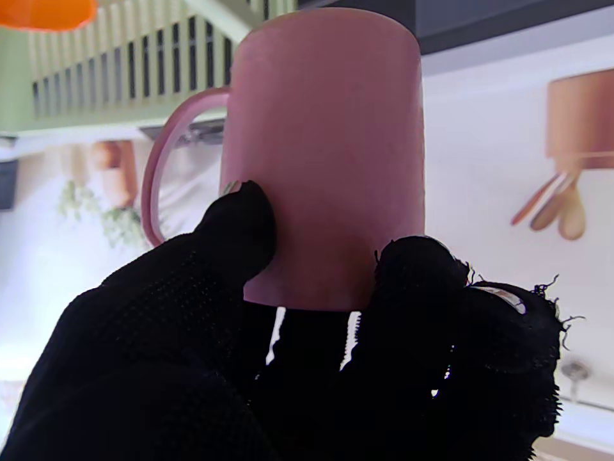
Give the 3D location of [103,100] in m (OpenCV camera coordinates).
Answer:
(-0.231, -0.147, 0.377)

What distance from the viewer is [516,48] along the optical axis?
0.393 m

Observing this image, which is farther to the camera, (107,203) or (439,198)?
(107,203)

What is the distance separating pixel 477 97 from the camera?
420mm

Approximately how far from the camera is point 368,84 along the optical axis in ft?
0.372

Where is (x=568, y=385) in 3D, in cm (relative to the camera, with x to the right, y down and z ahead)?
(27.0, 16.1, 38.5)

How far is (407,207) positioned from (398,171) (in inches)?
0.48

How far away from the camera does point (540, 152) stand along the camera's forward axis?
15.39 inches

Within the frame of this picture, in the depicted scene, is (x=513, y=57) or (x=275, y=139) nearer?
(x=275, y=139)

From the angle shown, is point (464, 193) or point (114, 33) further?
point (464, 193)

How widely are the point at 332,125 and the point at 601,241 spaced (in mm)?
381

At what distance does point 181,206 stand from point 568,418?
62.5 cm

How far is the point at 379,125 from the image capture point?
11.4 cm

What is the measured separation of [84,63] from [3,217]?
71.8 centimetres

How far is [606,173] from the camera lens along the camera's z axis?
0.362 m

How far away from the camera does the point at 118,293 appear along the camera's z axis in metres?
0.064

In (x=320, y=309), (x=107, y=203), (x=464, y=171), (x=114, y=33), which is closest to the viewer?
(x=320, y=309)

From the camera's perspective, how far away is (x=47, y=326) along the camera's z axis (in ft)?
2.490

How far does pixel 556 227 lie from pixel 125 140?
0.705m

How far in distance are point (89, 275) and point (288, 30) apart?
78.3 centimetres

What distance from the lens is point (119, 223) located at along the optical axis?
69.6 centimetres

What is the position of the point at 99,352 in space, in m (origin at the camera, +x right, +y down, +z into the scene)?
(-0.036, 0.021, 0.057)

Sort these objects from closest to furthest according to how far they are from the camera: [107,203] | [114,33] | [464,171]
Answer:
[114,33]
[464,171]
[107,203]
